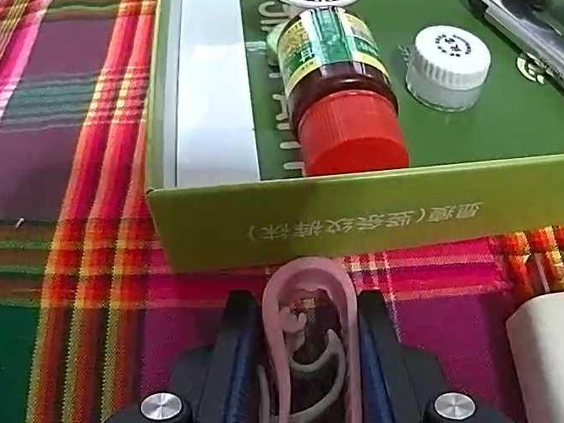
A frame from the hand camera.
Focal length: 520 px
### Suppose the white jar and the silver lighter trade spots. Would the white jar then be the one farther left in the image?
no

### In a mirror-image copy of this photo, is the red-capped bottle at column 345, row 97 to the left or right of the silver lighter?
right

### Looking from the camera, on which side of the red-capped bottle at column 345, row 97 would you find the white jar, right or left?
right

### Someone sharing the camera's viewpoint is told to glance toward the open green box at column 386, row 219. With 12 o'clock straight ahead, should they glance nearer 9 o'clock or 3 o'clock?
3 o'clock

